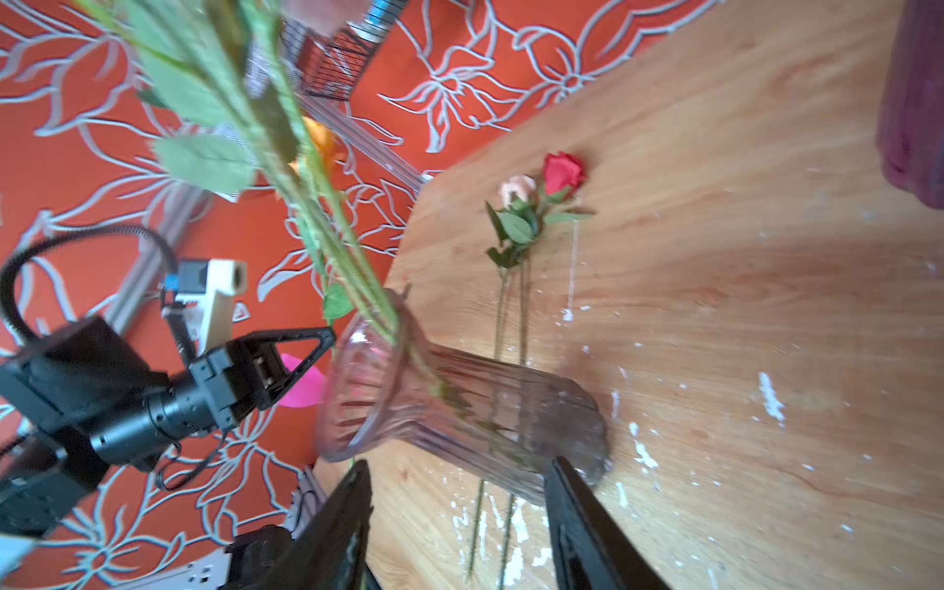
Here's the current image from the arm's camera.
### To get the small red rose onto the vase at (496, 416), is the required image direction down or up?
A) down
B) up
A

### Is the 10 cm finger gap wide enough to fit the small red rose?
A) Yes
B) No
A

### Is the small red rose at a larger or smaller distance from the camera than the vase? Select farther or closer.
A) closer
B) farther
B

